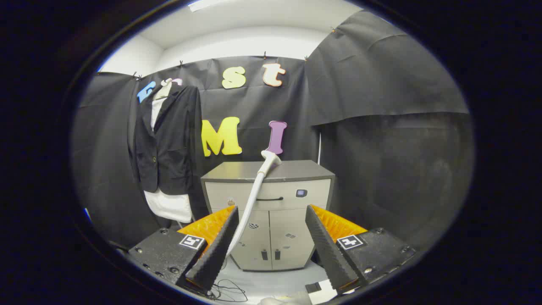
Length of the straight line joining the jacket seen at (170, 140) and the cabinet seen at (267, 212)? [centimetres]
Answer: 57.0 centimetres
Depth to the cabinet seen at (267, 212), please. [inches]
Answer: 20.0 inches
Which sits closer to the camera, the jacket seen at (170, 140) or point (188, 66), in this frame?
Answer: The jacket seen at (170, 140)
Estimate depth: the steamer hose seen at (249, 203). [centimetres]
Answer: 41.7 centimetres
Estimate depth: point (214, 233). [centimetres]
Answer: 8.3 centimetres
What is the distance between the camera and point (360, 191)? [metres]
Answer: 0.559 metres
